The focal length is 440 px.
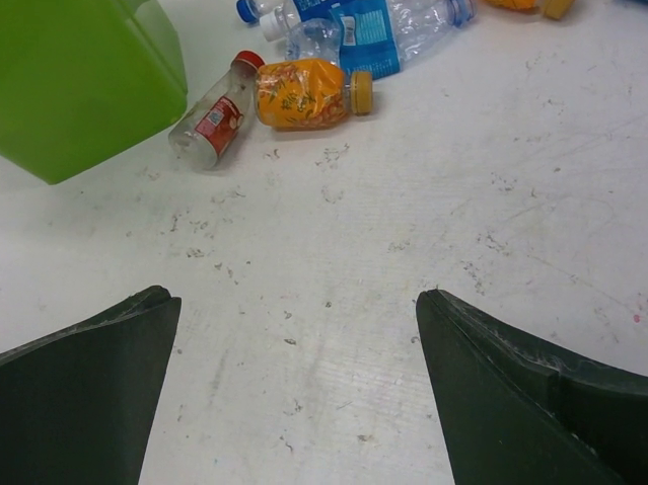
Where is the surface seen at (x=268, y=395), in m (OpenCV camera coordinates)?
(-0.046, 0.125, 0.357)

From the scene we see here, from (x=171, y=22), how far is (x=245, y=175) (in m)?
0.332

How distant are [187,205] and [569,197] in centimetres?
36.8

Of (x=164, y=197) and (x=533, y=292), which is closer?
(x=533, y=292)

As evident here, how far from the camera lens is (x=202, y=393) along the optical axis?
37.5 cm

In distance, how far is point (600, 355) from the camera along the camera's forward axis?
301 millimetres

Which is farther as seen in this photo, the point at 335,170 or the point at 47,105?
the point at 47,105

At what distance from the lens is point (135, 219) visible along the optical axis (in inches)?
19.56

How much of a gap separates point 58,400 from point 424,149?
0.388 meters

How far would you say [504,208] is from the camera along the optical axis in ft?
1.209

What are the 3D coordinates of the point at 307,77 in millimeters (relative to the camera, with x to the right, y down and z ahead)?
(-16, -163, 434)

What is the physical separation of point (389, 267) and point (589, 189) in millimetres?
168

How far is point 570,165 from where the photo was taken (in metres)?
0.367

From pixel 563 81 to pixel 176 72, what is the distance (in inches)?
17.24

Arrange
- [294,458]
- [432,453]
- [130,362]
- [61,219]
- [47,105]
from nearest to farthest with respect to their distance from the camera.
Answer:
[130,362] → [432,453] → [294,458] → [47,105] → [61,219]

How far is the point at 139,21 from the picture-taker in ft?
1.568

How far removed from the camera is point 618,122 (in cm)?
37.2

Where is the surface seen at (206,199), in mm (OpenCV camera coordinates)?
(-129, -46, 475)

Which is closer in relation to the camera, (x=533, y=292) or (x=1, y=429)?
(x=1, y=429)

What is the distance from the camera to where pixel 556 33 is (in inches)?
17.01

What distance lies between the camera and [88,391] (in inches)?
3.45

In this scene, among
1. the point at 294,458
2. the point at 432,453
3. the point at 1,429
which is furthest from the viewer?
the point at 294,458

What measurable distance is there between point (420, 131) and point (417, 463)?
290mm
